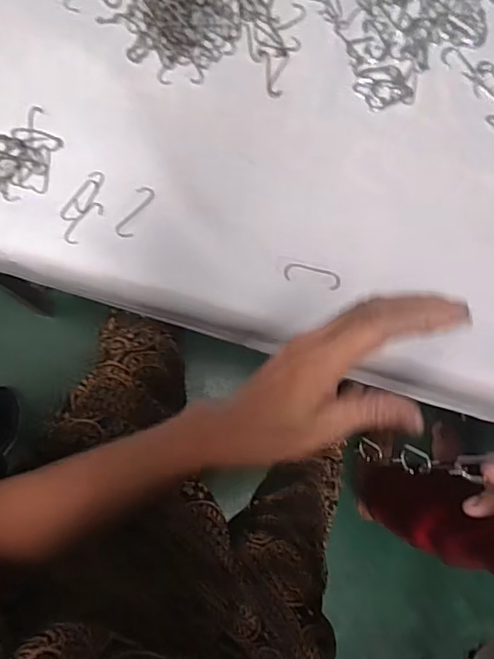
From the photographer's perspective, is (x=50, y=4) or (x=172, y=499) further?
(x=172, y=499)

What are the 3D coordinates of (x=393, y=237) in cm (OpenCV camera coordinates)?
(12.9, -7.7, 50.2)

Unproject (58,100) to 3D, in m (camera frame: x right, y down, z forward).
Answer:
(-0.156, -0.183, 0.471)

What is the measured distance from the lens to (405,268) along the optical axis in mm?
498

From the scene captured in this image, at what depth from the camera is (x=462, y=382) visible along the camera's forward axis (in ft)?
1.653

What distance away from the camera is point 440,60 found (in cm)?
52.0

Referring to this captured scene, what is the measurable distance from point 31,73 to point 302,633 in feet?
1.874

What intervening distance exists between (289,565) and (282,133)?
0.464 m

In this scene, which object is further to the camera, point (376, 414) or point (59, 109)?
point (59, 109)

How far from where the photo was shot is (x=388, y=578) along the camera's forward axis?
3.984ft

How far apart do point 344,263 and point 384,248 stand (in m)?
0.039

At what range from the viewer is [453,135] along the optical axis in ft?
1.700

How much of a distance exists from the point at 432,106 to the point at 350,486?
0.946 m

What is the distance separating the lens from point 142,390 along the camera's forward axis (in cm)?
59.8

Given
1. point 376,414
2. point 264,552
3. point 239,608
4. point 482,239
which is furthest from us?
point 264,552

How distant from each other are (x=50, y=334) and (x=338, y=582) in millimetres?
902

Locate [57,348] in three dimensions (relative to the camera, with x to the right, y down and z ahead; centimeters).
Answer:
(-42.3, 4.7, 119.5)

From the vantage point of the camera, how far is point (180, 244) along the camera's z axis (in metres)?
0.474

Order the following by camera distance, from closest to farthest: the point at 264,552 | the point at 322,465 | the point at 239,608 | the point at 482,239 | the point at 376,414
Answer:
1. the point at 376,414
2. the point at 239,608
3. the point at 482,239
4. the point at 264,552
5. the point at 322,465

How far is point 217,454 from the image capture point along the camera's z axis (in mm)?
299

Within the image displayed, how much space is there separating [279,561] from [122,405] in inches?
10.43

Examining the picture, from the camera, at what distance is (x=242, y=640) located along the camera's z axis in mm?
410
